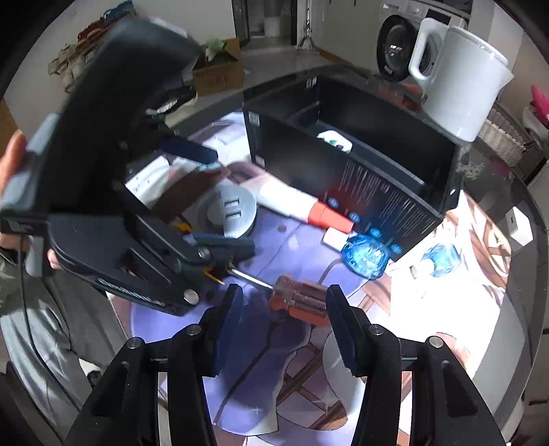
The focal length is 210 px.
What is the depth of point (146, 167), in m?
0.223
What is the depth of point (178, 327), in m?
0.143
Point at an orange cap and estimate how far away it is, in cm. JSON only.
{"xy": [321, 215], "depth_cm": 16.5}
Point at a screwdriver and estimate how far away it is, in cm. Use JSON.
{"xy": [304, 299], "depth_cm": 13.2}
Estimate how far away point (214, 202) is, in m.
0.173
